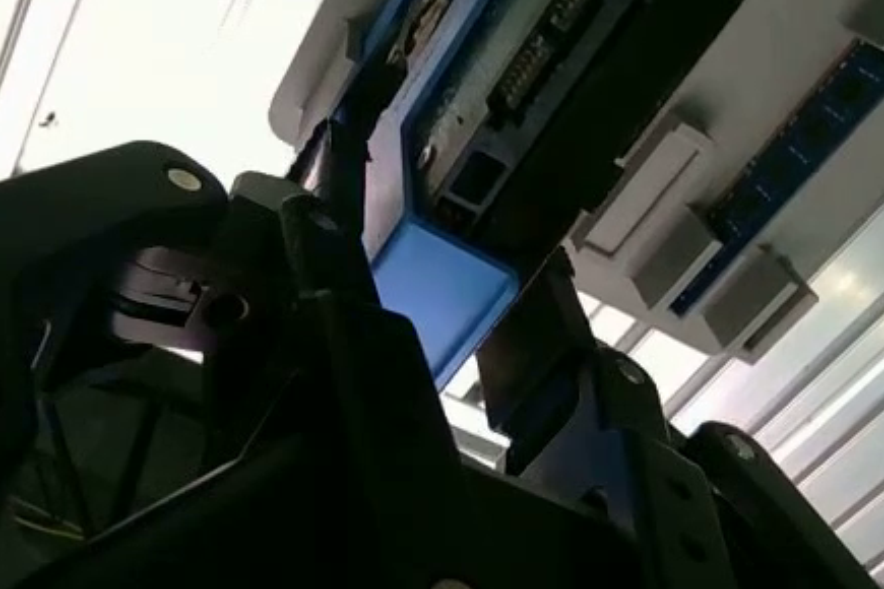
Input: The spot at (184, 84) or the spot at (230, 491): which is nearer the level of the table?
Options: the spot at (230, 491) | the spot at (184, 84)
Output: the spot at (184, 84)
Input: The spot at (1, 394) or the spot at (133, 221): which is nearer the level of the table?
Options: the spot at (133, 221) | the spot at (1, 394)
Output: the spot at (133, 221)
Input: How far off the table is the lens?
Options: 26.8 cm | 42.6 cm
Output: 26.8 cm
